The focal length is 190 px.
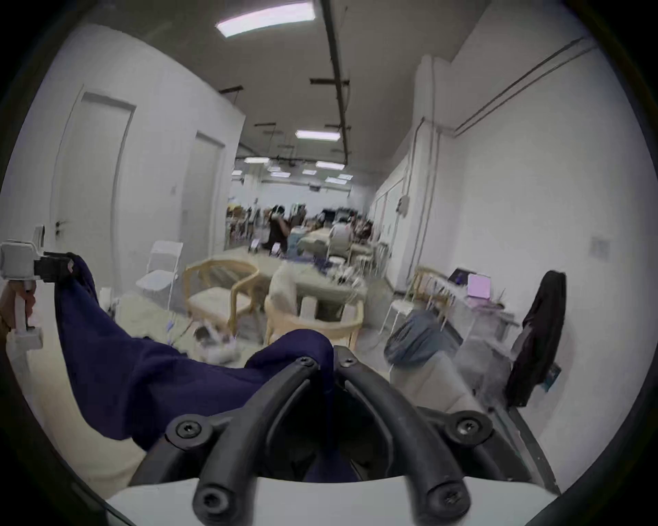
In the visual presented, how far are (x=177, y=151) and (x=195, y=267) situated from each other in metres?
2.21

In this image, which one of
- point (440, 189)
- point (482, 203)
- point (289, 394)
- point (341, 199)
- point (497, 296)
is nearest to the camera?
point (289, 394)

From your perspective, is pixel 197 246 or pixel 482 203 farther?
pixel 197 246

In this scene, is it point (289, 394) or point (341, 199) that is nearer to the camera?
point (289, 394)

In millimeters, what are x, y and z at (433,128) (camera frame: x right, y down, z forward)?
(1942, -2523, 2713)

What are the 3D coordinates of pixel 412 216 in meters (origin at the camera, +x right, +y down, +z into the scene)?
(1.432, -0.809, 3.093)

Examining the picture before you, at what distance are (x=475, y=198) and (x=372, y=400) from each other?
257.7 cm

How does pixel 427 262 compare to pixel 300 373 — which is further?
pixel 427 262

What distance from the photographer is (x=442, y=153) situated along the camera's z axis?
256.3 cm

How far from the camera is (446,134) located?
2388mm

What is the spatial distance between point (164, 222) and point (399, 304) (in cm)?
348.0

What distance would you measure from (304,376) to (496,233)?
7.142 feet

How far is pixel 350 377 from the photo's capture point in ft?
0.24

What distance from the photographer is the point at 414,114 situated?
277.6cm

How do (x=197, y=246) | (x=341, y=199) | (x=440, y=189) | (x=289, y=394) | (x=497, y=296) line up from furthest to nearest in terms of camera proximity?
(x=341, y=199) > (x=197, y=246) > (x=440, y=189) > (x=497, y=296) > (x=289, y=394)

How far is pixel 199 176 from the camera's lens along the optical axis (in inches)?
110.89

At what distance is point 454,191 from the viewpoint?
2266 mm

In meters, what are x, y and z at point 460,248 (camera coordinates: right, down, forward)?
(1.633, -0.193, 2.060)

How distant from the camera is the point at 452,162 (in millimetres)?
2284

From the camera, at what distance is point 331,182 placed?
5.80 m

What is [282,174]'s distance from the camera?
5.75 m

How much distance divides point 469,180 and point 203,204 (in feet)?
14.44

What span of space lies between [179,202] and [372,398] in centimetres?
362.9
